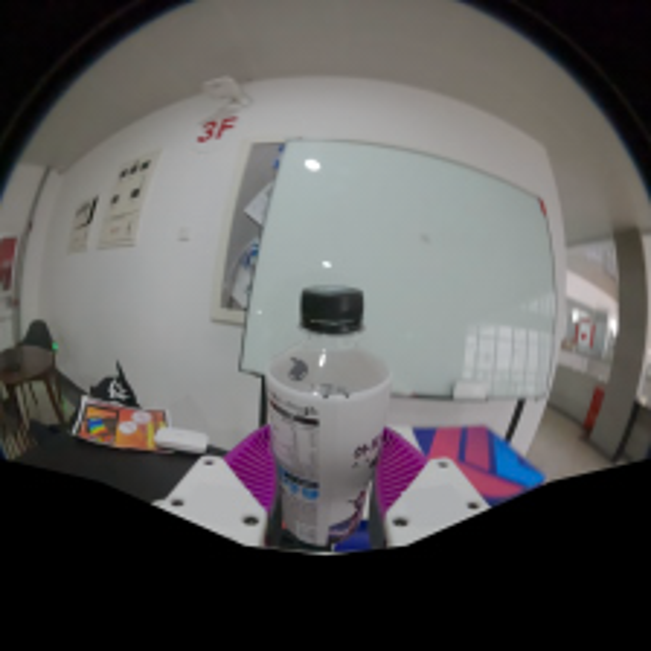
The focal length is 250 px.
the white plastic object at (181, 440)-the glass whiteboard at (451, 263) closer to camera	The white plastic object
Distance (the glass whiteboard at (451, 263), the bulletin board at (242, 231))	973 millimetres
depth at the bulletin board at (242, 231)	1173 millimetres
